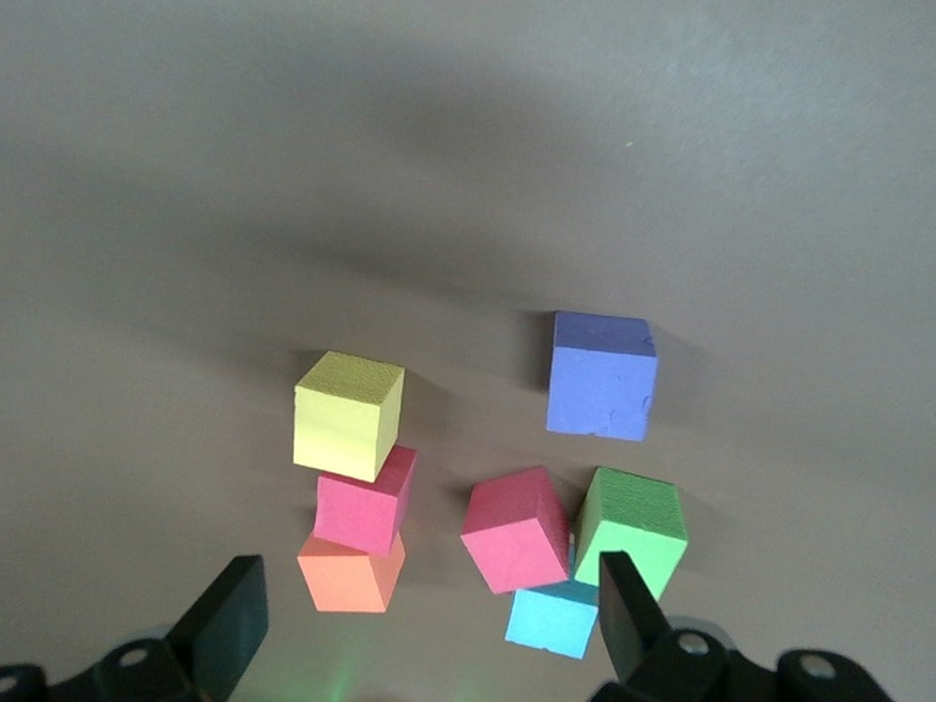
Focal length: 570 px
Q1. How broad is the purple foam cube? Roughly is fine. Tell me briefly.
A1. Edge to edge, the purple foam cube spans 6 centimetres.

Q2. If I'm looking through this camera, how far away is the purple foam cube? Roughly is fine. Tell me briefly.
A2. The camera sees the purple foam cube at a depth of 33 centimetres.

